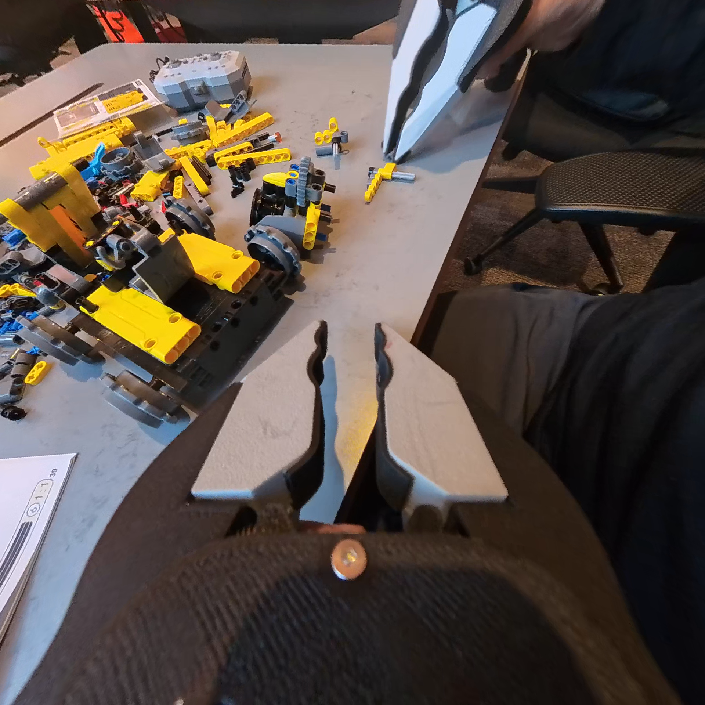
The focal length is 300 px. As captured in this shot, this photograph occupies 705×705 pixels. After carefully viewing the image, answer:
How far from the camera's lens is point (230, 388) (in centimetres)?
9.2

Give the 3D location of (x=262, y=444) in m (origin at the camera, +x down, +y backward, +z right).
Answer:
(0.023, -0.074, -0.023)

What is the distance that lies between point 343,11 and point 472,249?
2.744 ft

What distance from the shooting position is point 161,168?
0.279m

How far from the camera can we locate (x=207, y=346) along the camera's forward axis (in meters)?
0.148

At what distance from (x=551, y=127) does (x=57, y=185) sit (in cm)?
90.6

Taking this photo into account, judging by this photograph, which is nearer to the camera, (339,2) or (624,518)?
(624,518)

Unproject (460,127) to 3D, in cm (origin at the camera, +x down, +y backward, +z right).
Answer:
(-21.1, -27.6, 10.1)

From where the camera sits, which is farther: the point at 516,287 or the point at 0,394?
the point at 516,287

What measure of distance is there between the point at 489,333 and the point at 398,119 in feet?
0.657

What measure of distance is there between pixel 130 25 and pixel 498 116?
3.127m

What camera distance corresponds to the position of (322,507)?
0.136 meters

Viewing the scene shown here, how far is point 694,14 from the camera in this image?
477 mm

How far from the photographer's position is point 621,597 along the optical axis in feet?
0.161

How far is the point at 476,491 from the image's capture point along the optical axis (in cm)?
6.4

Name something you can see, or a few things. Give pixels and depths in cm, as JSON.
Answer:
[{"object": "sticker sheet", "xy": [103, 103], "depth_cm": 40.7}, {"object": "booklet", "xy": [26, 515], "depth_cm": 14.8}, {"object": "grey battery box", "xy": [202, 80], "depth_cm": 33.5}, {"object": "black-and-yellow vehicle chassis", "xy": [176, 303], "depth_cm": 16.4}, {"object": "black chair", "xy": [618, 191], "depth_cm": 25.9}, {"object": "gear-and-wheel subassembly", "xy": [293, 206], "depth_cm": 19.9}]

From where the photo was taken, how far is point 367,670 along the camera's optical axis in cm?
3.9

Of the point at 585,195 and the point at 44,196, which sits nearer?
the point at 44,196
